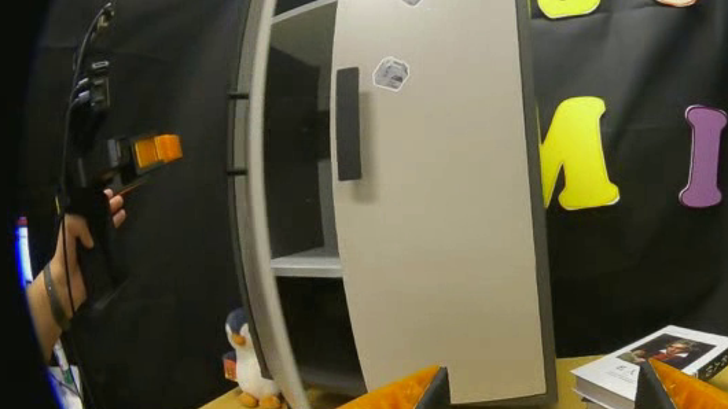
**Estimate depth: the surface at [361, 78].**
roughly 482 millimeters

**which one is more distant the surface at [493, 102] or the surface at [640, 277]**
the surface at [640, 277]

**is the surface at [535, 255] nearer to camera compared to the surface at [591, 224]
Reply YES or NO.**
YES

**Where along the depth axis is the surface at [404, 103], counting from the camera?**
roughly 463 millimeters

**What's the depth of the surface at [616, 177] in this frame?**
roughly 832 millimeters

